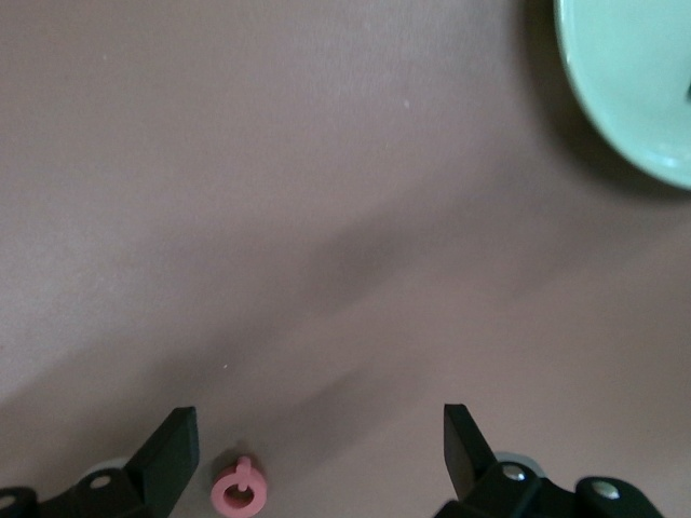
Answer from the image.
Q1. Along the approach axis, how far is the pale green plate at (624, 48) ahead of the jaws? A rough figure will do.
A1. 6cm

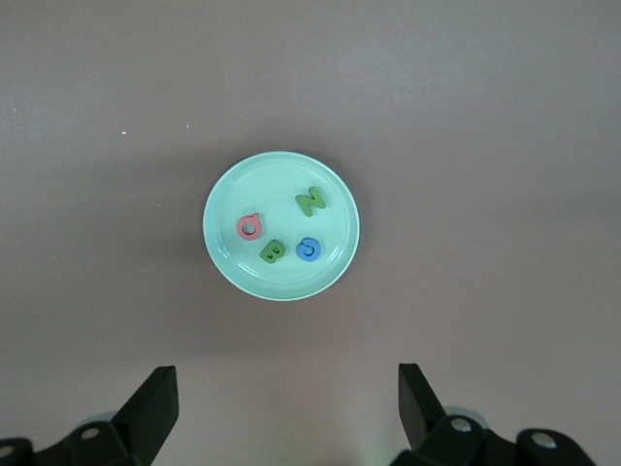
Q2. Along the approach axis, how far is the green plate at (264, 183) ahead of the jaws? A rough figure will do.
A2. 33cm

